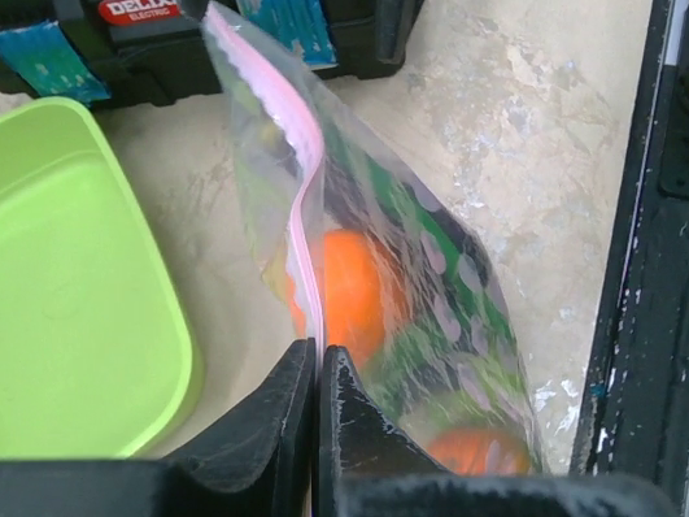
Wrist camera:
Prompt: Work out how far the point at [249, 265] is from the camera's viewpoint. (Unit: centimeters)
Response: Around 51.4cm

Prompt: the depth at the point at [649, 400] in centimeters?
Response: Around 40.6cm

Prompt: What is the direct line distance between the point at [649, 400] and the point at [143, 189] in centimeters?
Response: Around 49.0cm

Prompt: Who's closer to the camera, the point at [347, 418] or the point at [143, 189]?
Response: The point at [347, 418]

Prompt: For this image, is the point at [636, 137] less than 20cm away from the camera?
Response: No

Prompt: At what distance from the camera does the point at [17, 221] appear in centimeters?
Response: Around 58.3cm

